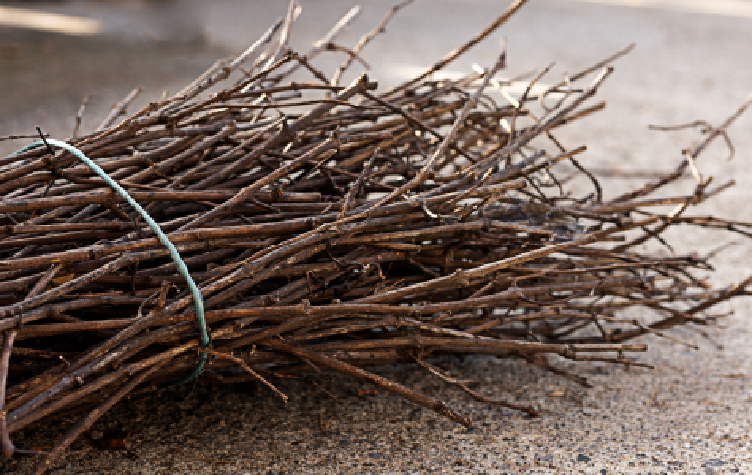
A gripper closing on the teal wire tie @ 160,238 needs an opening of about 0.5 cm.
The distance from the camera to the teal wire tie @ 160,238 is 70.4 cm.
